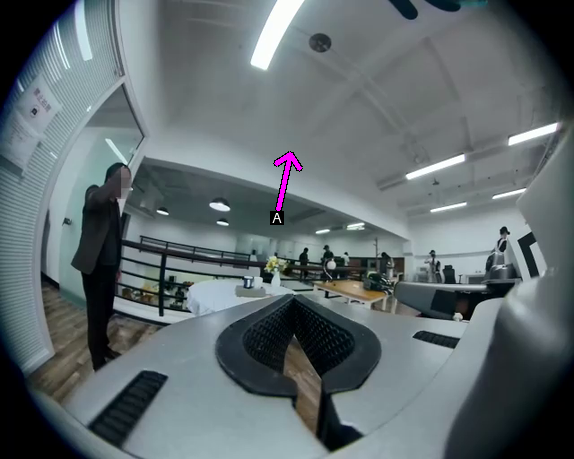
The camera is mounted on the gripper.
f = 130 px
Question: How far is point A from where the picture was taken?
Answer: roughly 7.8 ft

